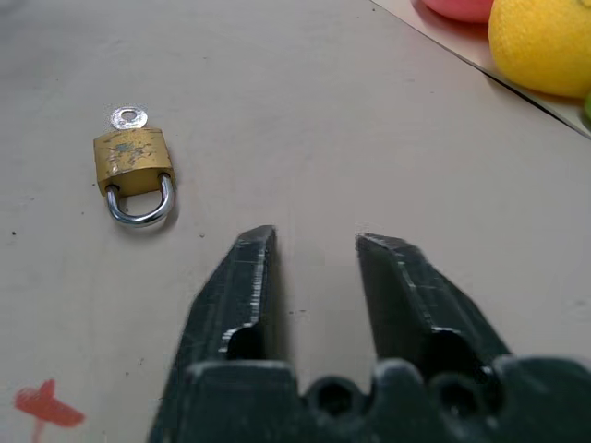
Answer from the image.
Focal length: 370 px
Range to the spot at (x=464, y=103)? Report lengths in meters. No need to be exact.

0.18

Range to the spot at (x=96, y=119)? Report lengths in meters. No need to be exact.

0.15

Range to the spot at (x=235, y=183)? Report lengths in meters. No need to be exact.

0.13

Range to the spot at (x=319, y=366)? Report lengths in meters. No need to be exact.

0.09

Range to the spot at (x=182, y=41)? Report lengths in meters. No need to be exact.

0.20

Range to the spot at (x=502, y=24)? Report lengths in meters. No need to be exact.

0.18

